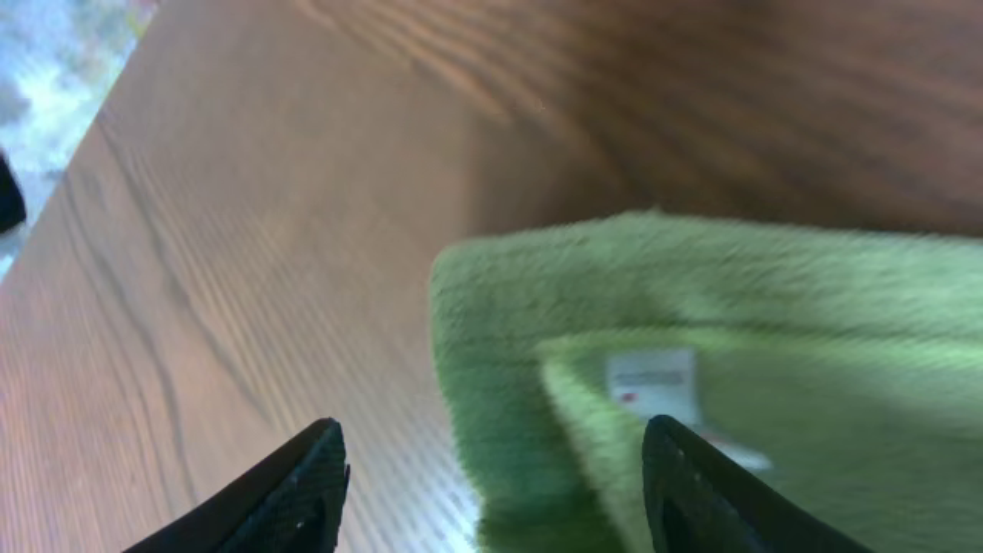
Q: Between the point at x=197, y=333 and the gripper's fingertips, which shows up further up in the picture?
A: The point at x=197, y=333.
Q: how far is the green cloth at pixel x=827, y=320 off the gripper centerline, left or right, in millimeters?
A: Right: 80 mm.
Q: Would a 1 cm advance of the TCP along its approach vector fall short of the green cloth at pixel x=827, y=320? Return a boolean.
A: True
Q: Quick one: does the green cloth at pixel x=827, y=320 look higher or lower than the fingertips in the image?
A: Higher.
